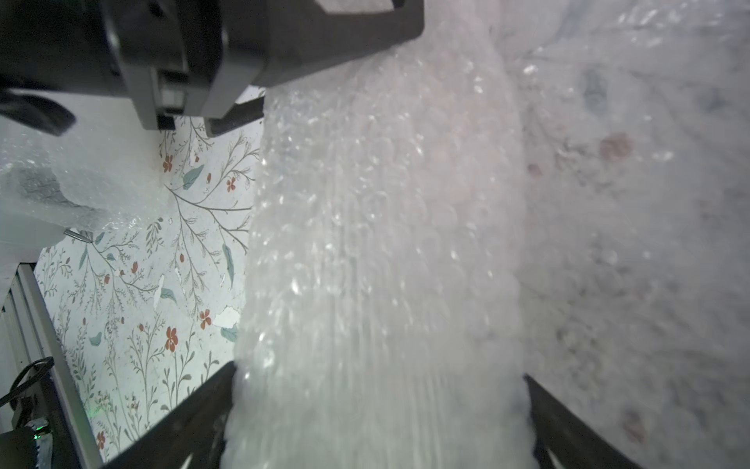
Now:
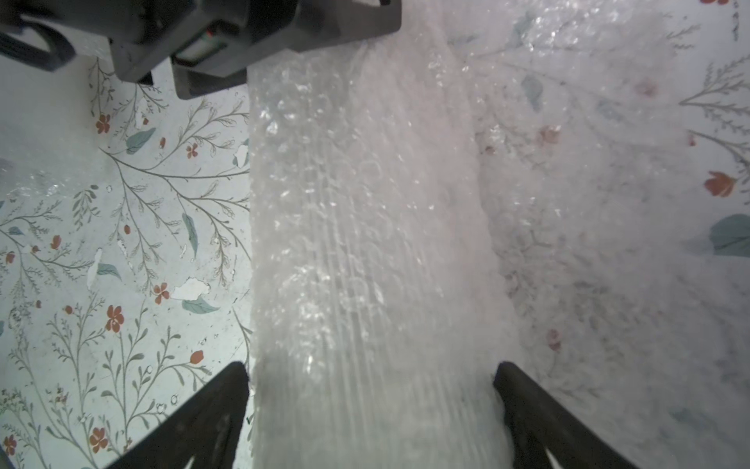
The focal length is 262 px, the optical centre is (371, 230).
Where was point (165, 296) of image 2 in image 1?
[208, 322]
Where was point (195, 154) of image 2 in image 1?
[233, 187]
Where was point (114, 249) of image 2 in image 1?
[172, 275]
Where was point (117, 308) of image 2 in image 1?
[173, 330]
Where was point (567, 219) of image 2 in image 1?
[648, 258]
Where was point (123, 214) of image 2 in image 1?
[179, 244]
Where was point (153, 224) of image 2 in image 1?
[201, 254]
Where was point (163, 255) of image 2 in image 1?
[207, 283]
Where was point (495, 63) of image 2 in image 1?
[540, 62]
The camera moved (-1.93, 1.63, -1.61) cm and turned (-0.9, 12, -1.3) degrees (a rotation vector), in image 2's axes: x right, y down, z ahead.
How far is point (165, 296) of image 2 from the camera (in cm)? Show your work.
In image 1: (208, 322)
Lens distortion: small
Without the rotation = (208, 322) rotated by (0.9, -12, 1.3) degrees = (118, 328)
Disparity in x = 118 - 165 = -47 px
Pixels from centre = 118 - 371 = -253 px
Depth = (focal length * move right - pixels from centre * move ahead) / disparity = (262 * (-1.93) - (-253) * (-1.61)) / (-47) = (-505.66 - 407.33) / (-47) = -912.99 / (-47) = 19.4 cm
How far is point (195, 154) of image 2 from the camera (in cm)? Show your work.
In image 1: (233, 187)
Lens distortion: small
Without the rotation = (233, 187) rotated by (0.9, -12, 1.3) degrees = (154, 172)
Disparity in x = 154 - 195 = -41 px
Pixels from centre = 154 - 371 = -217 px
Depth = (focal length * move right - pixels from centre * move ahead) / disparity = (262 * (-1.93) - (-217) * (-1.61)) / (-41) = (-505.66 - 349.37) / (-41) = -855.03 / (-41) = 20.9 cm
